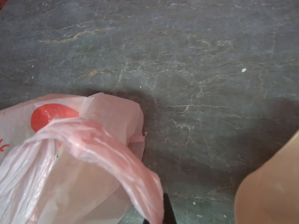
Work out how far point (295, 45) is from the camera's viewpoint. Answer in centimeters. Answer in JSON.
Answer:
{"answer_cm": 23.9}
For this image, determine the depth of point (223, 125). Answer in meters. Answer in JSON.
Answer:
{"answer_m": 0.226}
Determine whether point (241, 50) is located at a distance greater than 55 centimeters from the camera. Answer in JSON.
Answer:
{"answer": false}
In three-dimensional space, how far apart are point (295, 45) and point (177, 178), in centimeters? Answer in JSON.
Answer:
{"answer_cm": 26.7}
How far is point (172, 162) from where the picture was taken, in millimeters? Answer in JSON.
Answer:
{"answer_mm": 227}
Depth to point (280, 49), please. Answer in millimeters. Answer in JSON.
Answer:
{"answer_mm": 243}
